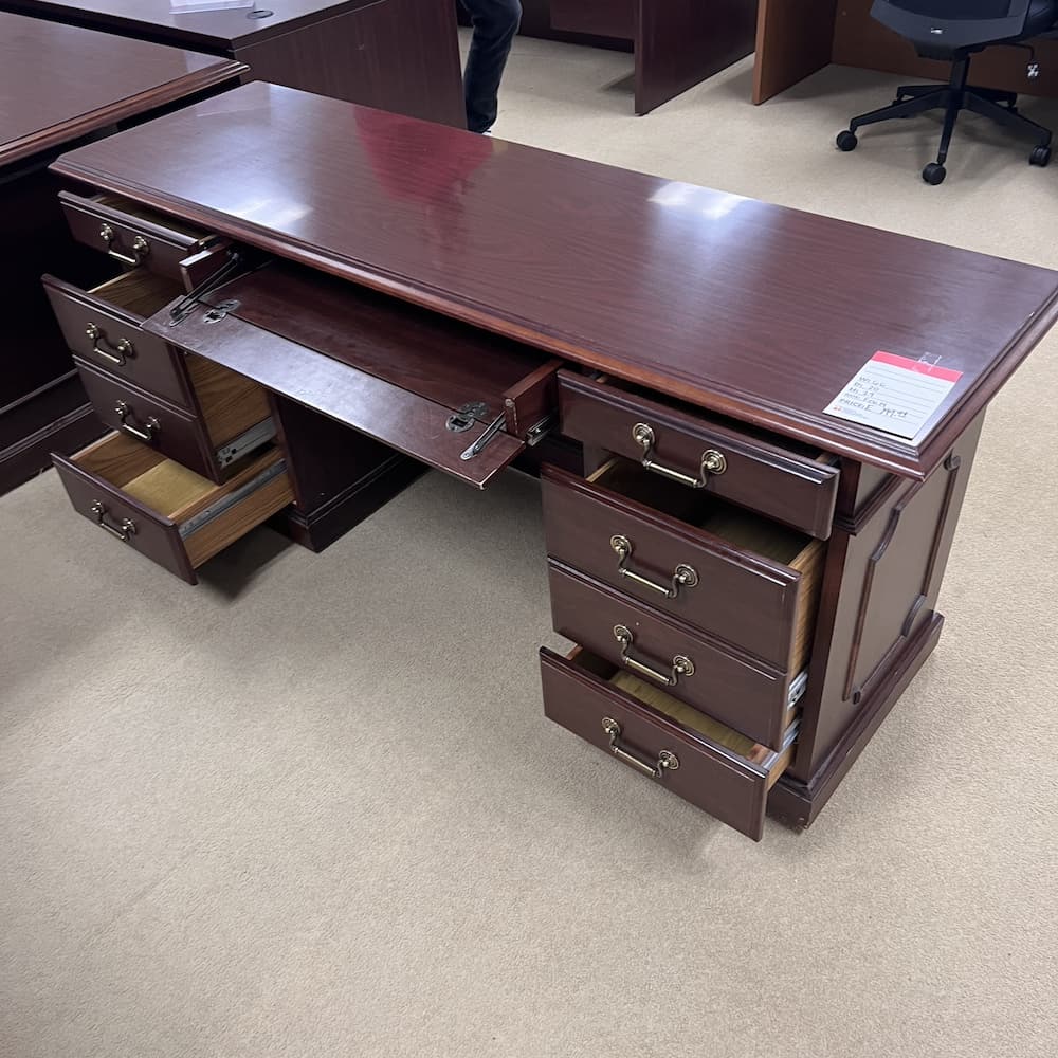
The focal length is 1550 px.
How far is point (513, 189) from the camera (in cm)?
219.8
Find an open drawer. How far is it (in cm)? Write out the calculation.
Position in the image: (376, 367)
Opposite edges: (166, 310), (547, 424)
Size in pixels = √((547 − 166)² + (424 − 310)²) = 398 px
Real size ≈ 53.4 cm
Distance = focal length × real size / size in pixels = 1550 × 53.4 / 398 = 208.0 cm
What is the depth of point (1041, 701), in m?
2.302
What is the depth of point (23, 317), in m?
2.877
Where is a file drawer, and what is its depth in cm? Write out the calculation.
Position in the image: (689, 558)
Opposite edges: (543, 488), (814, 615)
Size in pixels = √((814 − 543)² + (615 − 488)²) = 299 px
Real size ≈ 36.5 cm
Distance = focal length × real size / size in pixels = 1550 × 36.5 / 299 = 189.2 cm
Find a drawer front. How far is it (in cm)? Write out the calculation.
Position in the image: (700, 454)
Opposite edges: (559, 395), (832, 507)
Size in pixels = √((832 − 559)² + (507 − 395)²) = 295 px
Real size ≈ 33.8 cm
Distance = focal length × real size / size in pixels = 1550 × 33.8 / 295 = 177.6 cm
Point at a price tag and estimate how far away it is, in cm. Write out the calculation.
Position in the image: (894, 394)
Opposite edges: (825, 408), (962, 376)
Size in pixels = √((962 − 825)² + (408 − 376)²) = 141 px
Real size ≈ 15.5 cm
Distance = focal length × real size / size in pixels = 1550 × 15.5 / 141 = 170.4 cm
